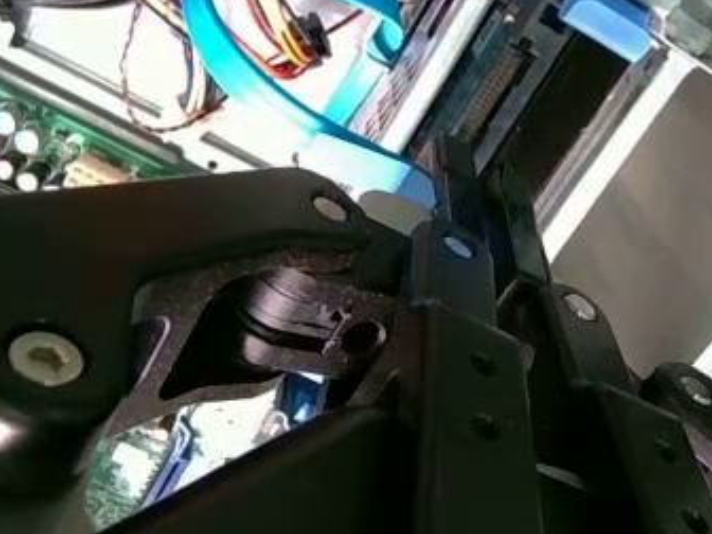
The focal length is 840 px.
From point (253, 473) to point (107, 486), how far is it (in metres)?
0.330

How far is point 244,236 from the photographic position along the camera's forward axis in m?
0.098

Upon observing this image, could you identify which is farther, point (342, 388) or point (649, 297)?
point (649, 297)

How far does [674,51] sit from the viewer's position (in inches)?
6.09

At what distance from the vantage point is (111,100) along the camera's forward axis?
311 mm

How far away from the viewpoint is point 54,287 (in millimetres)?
79

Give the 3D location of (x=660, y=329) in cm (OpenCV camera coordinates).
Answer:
(8.4, 1.7, 22.7)

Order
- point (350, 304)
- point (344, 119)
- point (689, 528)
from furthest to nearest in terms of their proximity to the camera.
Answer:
point (344, 119) > point (350, 304) > point (689, 528)

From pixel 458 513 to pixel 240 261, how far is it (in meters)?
0.040

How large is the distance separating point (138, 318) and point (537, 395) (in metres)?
0.054

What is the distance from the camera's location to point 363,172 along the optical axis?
0.150 m

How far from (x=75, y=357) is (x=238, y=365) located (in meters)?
0.040

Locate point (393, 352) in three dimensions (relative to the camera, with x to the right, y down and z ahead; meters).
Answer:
(0.005, 0.010, 0.101)

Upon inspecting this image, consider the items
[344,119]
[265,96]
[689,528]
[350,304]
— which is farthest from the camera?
[344,119]

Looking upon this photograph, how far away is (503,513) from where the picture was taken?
2.93 inches

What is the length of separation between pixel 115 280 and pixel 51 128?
245 millimetres

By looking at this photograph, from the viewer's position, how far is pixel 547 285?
0.414 ft

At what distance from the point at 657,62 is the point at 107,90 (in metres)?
0.214

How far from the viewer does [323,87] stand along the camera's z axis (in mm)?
297

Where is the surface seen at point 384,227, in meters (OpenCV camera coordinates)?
(0.004, -0.006, 0.123)

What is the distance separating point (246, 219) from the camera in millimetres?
102

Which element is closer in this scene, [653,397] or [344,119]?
[653,397]

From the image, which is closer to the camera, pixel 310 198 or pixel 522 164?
pixel 310 198
